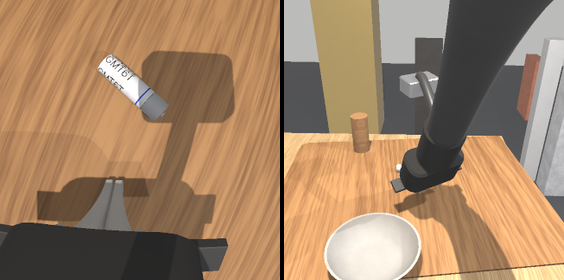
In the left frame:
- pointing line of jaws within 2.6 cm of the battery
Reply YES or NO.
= NO
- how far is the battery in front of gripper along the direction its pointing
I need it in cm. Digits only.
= 2.1
